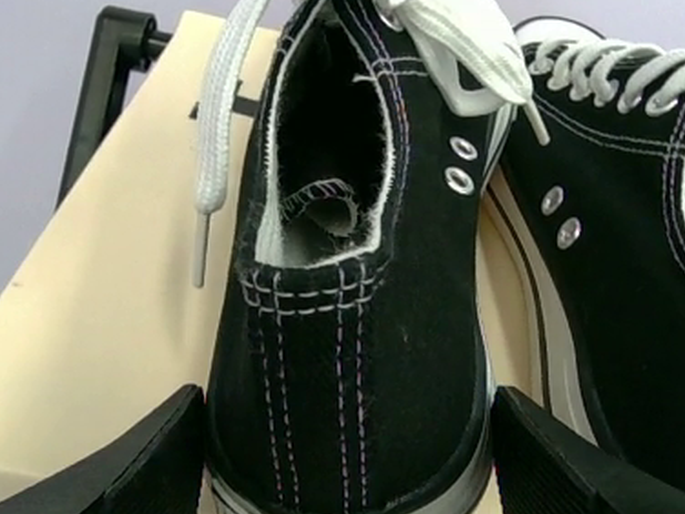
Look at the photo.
When you look at this picture and think about how far things are from the camera, which would you say is nearer, the spot at (206, 502) or the spot at (434, 401)? spot at (434, 401)
How much is the distance from the spot at (61, 22) to the spot at (265, 367) in inches? Number only. 14.5
Find how much deeper the spot at (55, 19) is than the spot at (337, 493) in this image. [inches] Number only. 11.7
From where this photo was taken, how far away is the spot at (61, 22) in inches? Number only. 16.3
